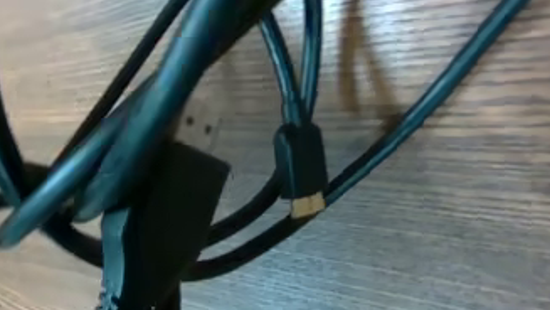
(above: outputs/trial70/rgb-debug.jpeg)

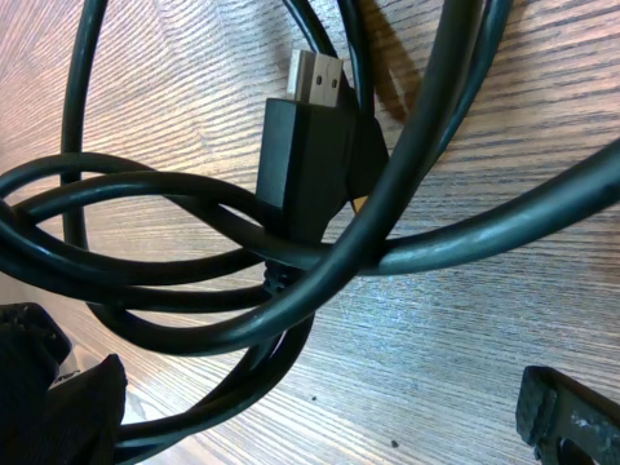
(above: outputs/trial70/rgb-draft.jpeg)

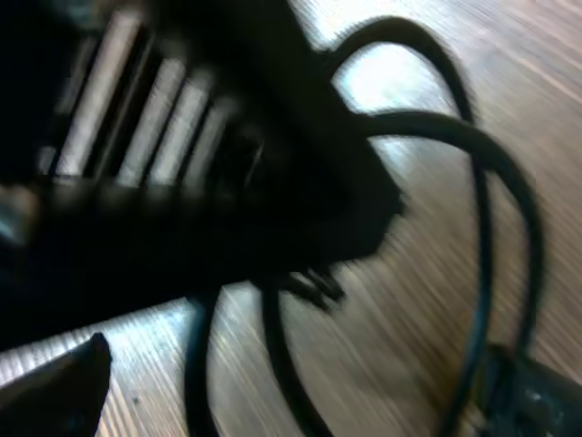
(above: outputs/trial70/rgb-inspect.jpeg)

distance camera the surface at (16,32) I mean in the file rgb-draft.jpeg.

27.5 cm

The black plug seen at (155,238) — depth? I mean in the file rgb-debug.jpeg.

9.5 cm

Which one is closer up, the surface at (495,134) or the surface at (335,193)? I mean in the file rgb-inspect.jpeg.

the surface at (335,193)

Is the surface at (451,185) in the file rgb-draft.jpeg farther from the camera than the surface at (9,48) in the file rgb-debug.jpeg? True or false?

false

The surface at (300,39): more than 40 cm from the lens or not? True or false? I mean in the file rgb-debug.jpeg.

false

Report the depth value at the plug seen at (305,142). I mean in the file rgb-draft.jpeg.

9.0 cm

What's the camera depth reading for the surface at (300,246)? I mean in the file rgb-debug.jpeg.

21.0 cm

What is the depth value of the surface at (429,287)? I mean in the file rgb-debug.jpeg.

18.3 cm

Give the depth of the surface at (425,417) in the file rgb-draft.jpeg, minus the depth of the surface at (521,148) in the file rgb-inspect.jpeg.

2.5 cm

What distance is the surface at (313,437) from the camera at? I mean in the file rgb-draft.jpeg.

23.5 cm

